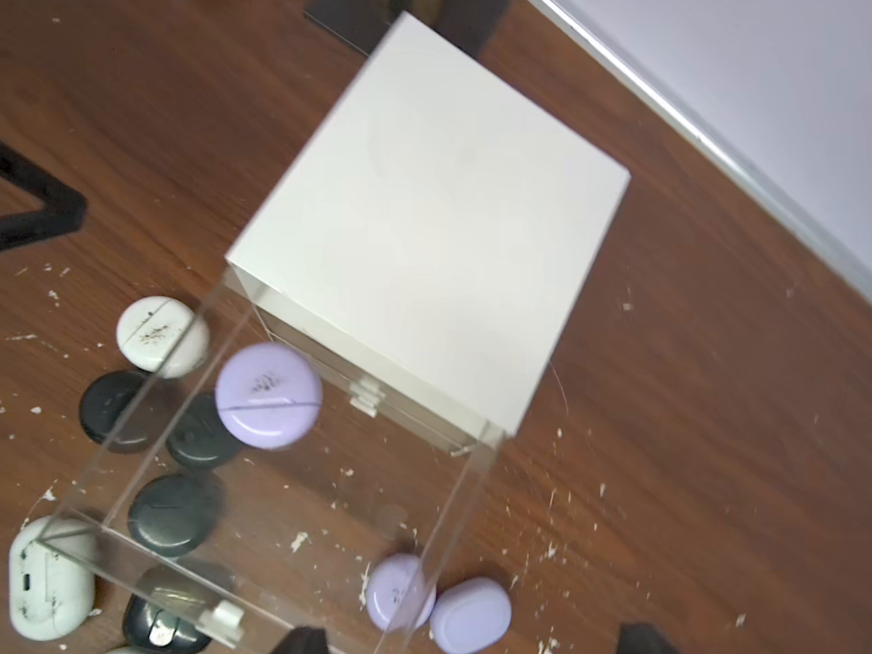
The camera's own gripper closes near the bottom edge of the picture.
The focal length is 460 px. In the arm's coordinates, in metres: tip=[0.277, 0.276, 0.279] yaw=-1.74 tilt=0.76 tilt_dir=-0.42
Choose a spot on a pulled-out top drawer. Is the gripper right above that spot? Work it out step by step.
Pulled-out top drawer: pixel (451, 526)
Spot straight below the gripper: (373, 562)
Error right in the picture ≈ 0.058 m
Error up in the picture ≈ 0.026 m
Picture right, in the arm's axes = (cos(yaw), sin(yaw)) = (cos(-1.74), sin(-1.74)) = (-0.168, -0.986)
Picture up, in the arm's axes = (-sin(yaw), cos(yaw)) = (0.986, -0.168)
Move = error right × picture right + error up × picture up = 0.058 × (-0.168, -0.986) + 0.026 × (0.986, -0.168) = (0.016, -0.062) m
Goal = tip + move = (0.277, 0.276) + (0.016, -0.062) = (0.293, 0.214) m
Length of the move = √(0.016² + (-0.062)²) = 0.064 m
Lined up (within 0.02 m)? 0.064 ≥ 0.02, so no
